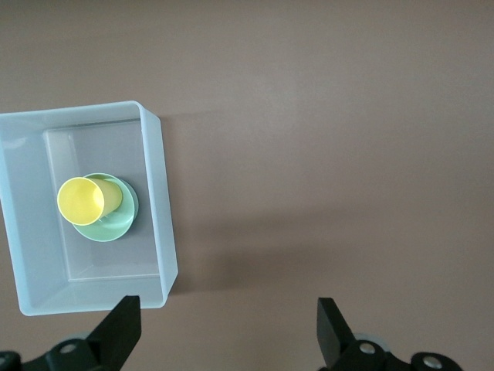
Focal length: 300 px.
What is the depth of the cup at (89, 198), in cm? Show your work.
Physical span ≈ 7.3 cm
Edges: (89, 178), (89, 223)
Apparent span = 223 − 178 = 45 px
Depth = focal length × physical span ÷ apparent span = 300 × 7.3 ÷ 45 = 48.7 cm
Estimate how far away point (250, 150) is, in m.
0.54
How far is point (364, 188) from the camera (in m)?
0.54
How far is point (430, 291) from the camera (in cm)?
55.6
